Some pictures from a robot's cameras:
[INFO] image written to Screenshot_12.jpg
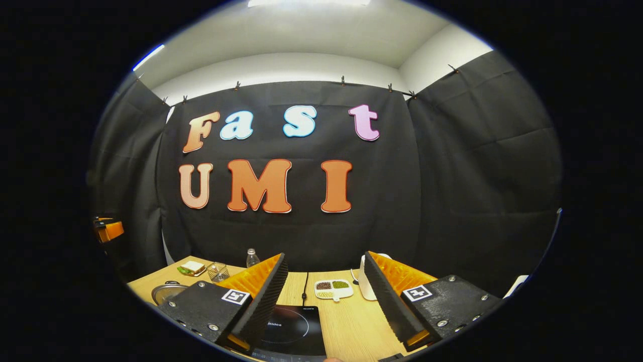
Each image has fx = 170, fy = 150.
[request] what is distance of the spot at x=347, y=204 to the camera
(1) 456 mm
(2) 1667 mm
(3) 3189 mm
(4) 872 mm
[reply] 4
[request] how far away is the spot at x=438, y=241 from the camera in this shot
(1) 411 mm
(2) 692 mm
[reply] 2
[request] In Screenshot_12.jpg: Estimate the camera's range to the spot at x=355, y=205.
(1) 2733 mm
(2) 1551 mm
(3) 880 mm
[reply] 3
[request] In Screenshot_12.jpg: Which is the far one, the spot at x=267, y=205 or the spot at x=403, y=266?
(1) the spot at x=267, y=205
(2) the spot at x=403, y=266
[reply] 1
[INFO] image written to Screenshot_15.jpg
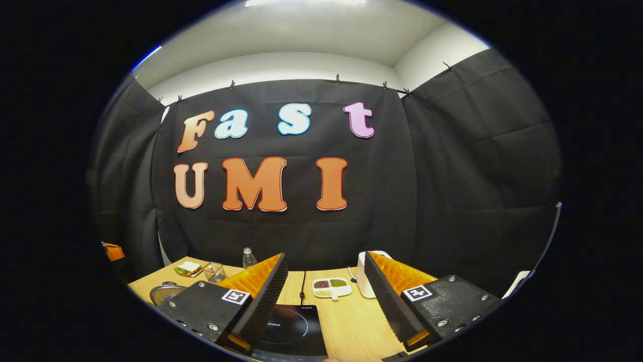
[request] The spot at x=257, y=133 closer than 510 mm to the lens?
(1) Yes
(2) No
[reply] 2
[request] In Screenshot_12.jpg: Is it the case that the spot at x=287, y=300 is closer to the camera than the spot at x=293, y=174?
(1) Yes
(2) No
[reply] 1
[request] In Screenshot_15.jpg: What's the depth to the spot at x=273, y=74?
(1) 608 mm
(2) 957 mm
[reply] 2
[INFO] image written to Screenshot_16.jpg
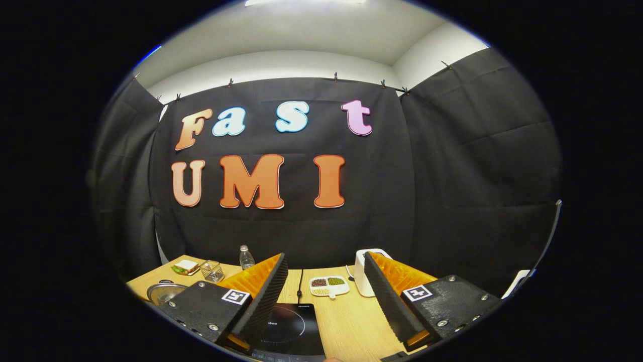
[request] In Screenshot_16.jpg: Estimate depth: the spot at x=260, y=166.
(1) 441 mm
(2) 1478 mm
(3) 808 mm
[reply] 3
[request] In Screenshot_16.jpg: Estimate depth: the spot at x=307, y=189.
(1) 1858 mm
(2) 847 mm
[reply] 2
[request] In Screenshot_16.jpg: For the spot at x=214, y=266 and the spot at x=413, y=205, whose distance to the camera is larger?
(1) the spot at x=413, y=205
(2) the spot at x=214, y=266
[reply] 1
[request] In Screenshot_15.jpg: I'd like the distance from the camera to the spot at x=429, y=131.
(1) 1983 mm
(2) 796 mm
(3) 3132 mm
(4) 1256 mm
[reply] 2
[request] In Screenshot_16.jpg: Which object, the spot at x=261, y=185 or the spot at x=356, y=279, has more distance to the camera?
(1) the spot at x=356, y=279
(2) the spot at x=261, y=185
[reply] 2
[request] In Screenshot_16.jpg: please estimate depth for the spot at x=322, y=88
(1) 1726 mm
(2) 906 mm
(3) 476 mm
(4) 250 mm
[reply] 2
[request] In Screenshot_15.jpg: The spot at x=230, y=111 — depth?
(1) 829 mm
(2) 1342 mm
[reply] 1
